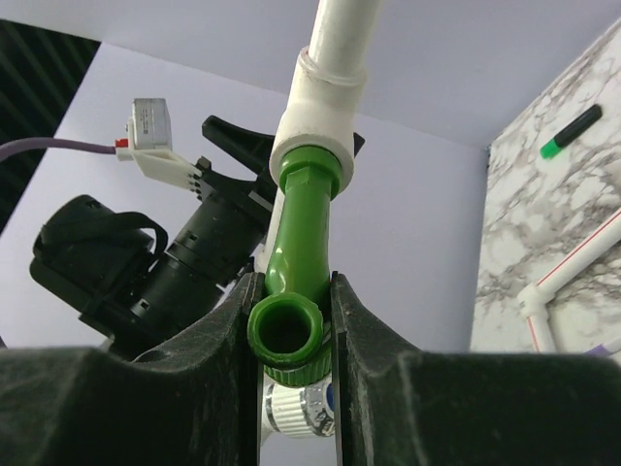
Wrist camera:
Figure out the depth difference between the socket at (314, 126) and the closer faucet at (301, 228)
(Unit: millimetres) No need to be exact. Leave out the unit.
26
Where along the depth axis is the point at (252, 112), counting from the camera (millimetres)? No need to be exact. Leave out the unit.
868
How far off is the point at (356, 89) from whoever took this picture (millimetres)? No need to be exact. Leave out the unit.
167
Find the depth of the point at (422, 305). (Unit: millimetres) No need to be exact. Leave out the unit.
776
From where the camera stands, is the point at (73, 174) or the point at (334, 44) closer?
point at (334, 44)
Distance of the point at (18, 19) from the lens (millimetres)? No need to be exact. Leave out the unit.
880
please estimate depth for the point at (142, 323)
(Unit: millimetres) No need to be exact. Leave out the unit.
261
Between the faucet at (301, 228) and the socket at (314, 126), how far is it (millimetres)? No need to be exact. Leave out the unit.
50
